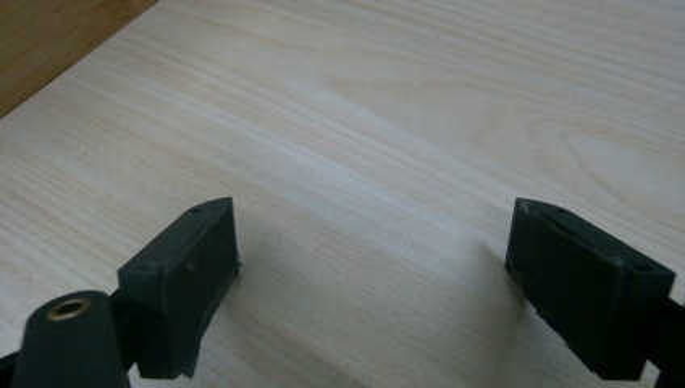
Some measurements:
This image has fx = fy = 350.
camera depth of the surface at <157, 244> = 6.5 cm.
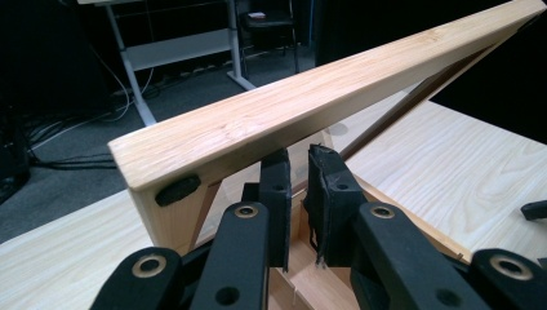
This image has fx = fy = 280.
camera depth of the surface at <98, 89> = 171.5 cm.
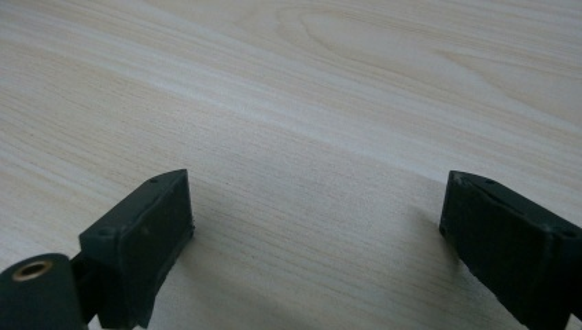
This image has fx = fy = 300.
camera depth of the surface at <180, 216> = 8.1 cm.
